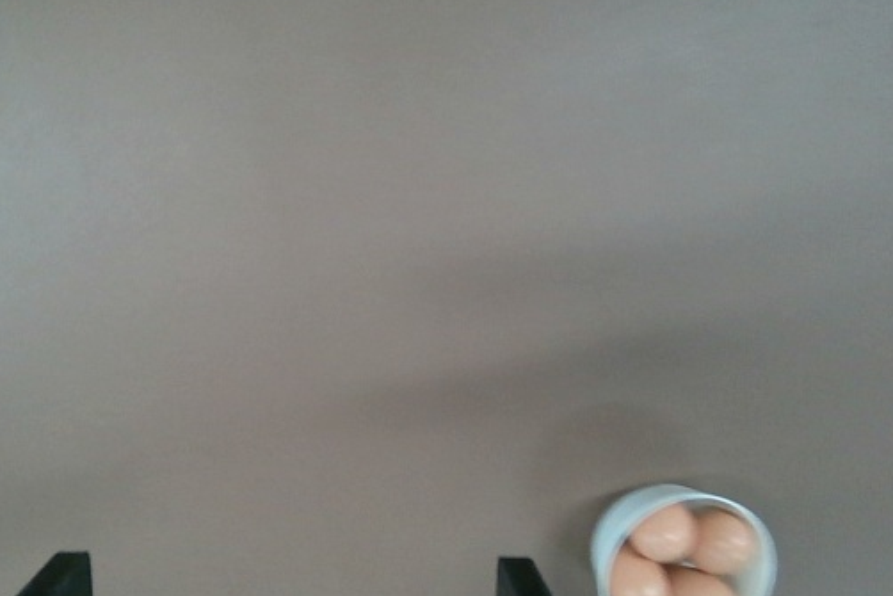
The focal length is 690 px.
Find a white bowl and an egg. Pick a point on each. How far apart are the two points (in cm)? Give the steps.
White bowl: pixel (755, 584), depth ~ 46.4 cm
Egg: pixel (664, 536), depth ~ 44.6 cm
Offset in the image plane ~ 8.1 cm
Depth offset = 46.4 - 44.6 = 1.8 cm
Straight-line distance = sqrt(offset in the image plane**2 + depth offset**2) = sqrt(8.1**2 + 1.8**2) = 8.3 cm
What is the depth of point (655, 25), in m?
0.436
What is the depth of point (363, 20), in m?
0.428
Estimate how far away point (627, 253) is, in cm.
46.2
